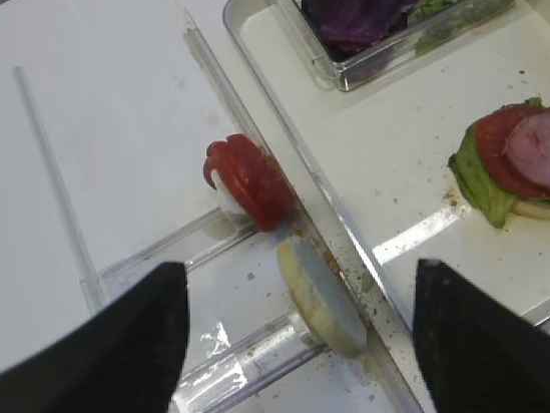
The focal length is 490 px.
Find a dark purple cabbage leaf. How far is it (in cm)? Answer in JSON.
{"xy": [355, 4], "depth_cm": 41.2}
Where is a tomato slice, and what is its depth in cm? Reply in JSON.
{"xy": [493, 129], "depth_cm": 36.4}
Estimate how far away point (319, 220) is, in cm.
38.5
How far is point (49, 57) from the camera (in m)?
0.488
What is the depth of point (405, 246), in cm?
36.7
